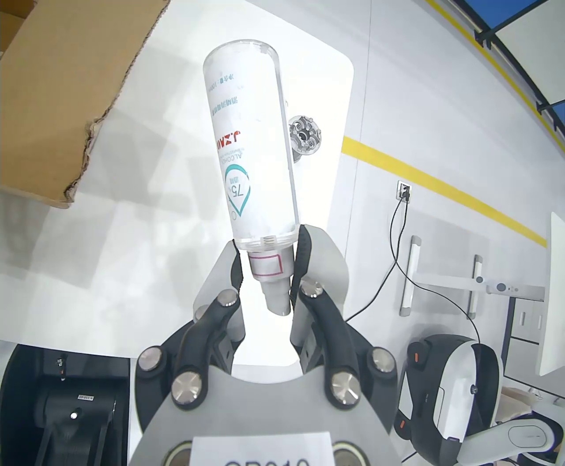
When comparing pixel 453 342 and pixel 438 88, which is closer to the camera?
pixel 453 342

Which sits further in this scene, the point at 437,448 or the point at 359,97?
the point at 359,97

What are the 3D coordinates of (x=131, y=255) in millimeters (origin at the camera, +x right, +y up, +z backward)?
(-187, -24, -294)

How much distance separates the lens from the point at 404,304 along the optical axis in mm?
1198

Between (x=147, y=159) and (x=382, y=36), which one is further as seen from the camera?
(x=382, y=36)

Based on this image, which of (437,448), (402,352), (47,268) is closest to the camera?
(47,268)

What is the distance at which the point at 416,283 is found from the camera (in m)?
1.245

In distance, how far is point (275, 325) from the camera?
35.5 centimetres

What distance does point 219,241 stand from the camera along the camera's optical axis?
13.07 inches

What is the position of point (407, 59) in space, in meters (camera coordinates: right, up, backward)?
(0.977, 1.257, -1.375)

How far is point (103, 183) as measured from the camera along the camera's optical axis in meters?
0.286

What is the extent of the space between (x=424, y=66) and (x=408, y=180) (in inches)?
37.93

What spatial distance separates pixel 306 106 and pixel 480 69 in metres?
2.690

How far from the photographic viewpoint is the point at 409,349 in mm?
1171

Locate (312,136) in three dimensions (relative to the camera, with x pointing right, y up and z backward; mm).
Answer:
(64, 151, -317)

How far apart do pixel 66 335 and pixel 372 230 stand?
48.56 inches

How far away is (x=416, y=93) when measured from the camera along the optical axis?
54.52 inches

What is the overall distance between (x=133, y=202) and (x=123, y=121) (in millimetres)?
116

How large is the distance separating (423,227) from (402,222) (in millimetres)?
190

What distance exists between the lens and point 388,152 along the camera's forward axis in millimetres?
1258

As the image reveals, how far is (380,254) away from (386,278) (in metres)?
0.137

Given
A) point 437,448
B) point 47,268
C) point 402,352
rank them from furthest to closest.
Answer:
point 402,352 > point 437,448 > point 47,268

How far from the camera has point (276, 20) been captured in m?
0.361
